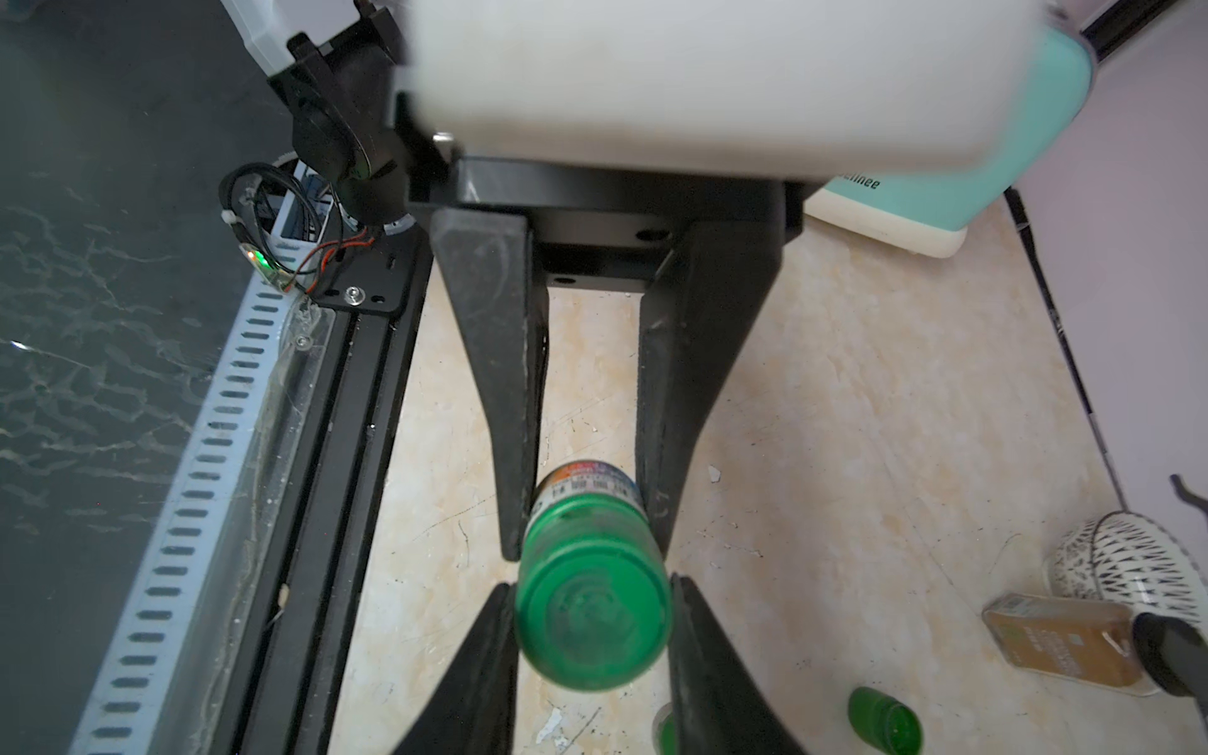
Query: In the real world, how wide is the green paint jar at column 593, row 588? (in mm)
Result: 30 millimetres
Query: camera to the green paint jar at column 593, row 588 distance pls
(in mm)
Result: 86 millimetres
